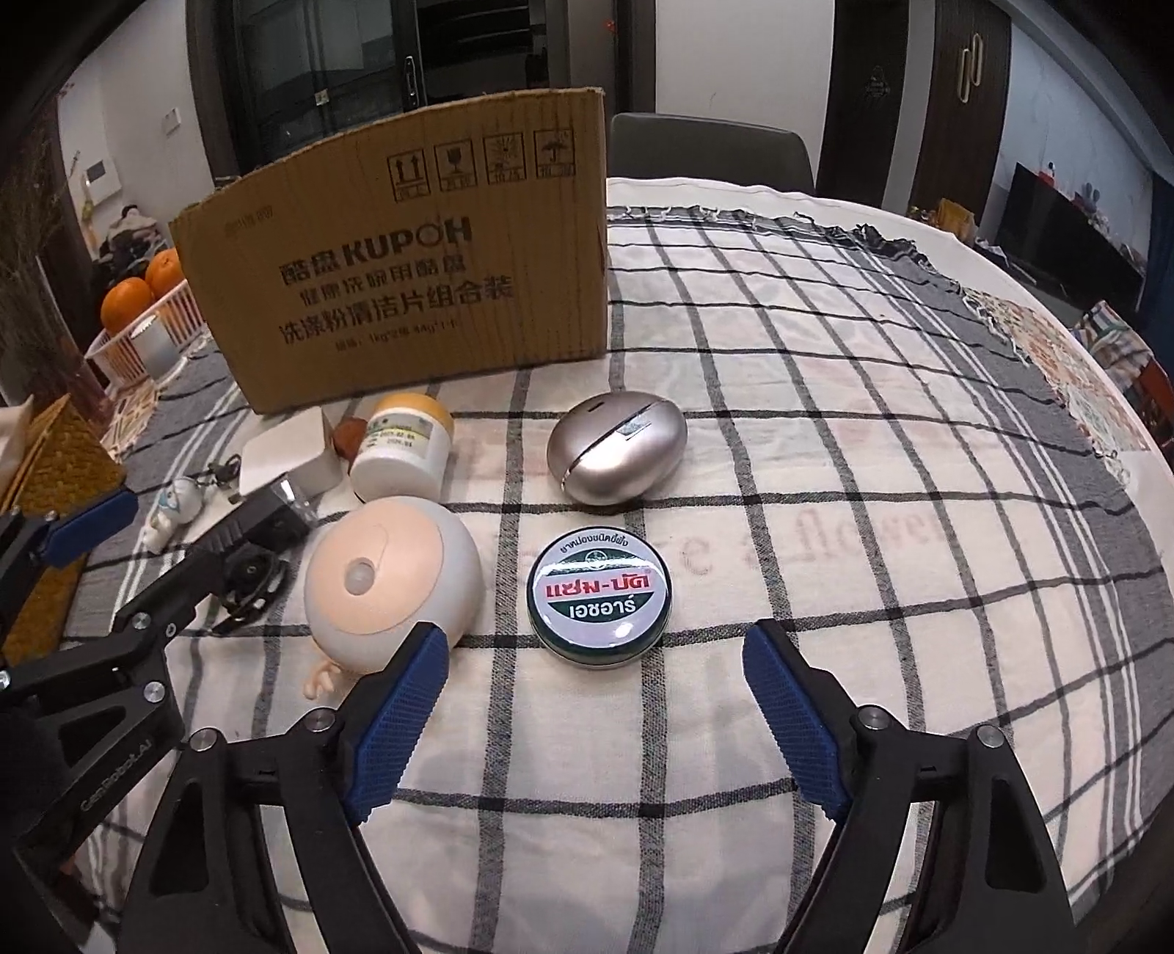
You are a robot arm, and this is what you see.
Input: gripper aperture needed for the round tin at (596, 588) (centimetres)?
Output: I'd put it at 4.7 centimetres.
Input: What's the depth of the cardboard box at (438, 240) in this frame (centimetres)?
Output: I'd say 17.2 centimetres.
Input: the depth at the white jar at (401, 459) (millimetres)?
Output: 160 millimetres or so.
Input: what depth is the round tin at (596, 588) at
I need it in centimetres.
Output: It's about 14.5 centimetres away.
